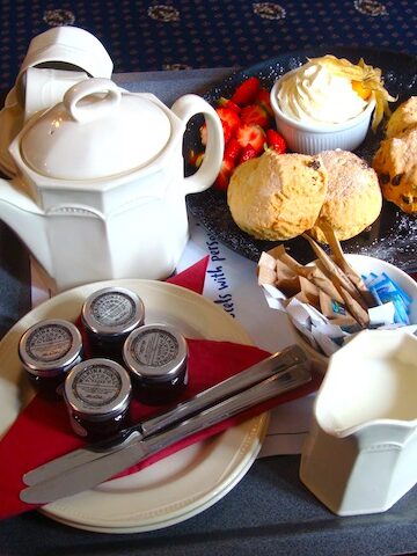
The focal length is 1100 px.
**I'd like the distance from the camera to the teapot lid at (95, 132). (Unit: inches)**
~28.6 inches

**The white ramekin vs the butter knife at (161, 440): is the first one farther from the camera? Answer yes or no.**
yes

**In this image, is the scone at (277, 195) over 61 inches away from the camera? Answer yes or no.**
no

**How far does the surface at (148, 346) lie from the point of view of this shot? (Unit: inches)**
~27.3 inches

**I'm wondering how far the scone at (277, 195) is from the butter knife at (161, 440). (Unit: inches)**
~7.9 inches

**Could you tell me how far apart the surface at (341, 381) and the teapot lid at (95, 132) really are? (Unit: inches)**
~9.2 inches

